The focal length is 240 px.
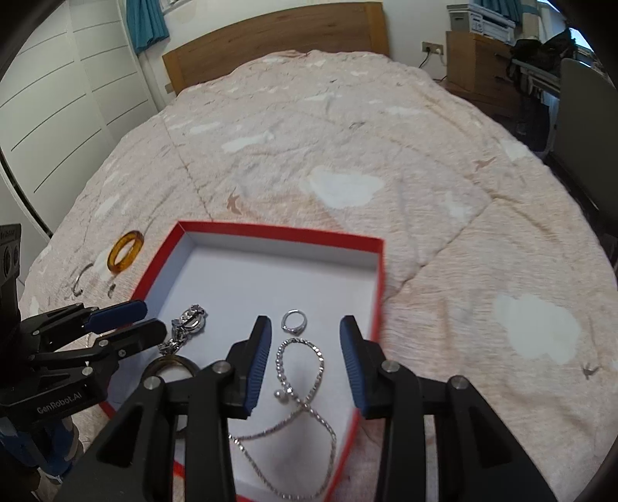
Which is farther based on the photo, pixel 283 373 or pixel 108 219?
pixel 108 219

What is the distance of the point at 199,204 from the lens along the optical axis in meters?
0.300

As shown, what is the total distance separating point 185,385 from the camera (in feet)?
0.217

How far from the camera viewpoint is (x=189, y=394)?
0.062 metres

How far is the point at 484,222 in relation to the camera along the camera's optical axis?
19.9 cm

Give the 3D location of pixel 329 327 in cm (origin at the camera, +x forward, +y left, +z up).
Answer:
(17.4, -1.8, -5.1)

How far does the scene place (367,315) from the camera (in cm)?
17.4

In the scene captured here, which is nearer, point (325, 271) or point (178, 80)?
point (325, 271)

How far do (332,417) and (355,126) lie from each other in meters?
0.450

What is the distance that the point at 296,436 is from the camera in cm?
12.9

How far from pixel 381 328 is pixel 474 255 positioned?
0.114 metres

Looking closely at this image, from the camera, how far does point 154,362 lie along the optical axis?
6.57 inches

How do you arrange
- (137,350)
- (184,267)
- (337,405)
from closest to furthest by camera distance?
(137,350), (337,405), (184,267)

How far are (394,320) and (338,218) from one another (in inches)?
4.50

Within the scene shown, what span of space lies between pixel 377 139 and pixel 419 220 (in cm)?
19.9

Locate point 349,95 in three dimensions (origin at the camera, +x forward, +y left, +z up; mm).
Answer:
(551, -124, 472)

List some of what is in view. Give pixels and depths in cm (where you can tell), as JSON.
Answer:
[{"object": "wooden headboard", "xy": [278, 42]}, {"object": "silver watch", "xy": [189, 328], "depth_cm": 18.7}, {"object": "amber bangle", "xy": [126, 251]}, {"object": "silver ring", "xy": [294, 321]}, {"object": "dark bangle", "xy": [170, 361]}, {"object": "silver chain necklace", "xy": [304, 382]}]

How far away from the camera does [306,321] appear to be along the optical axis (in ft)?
0.589
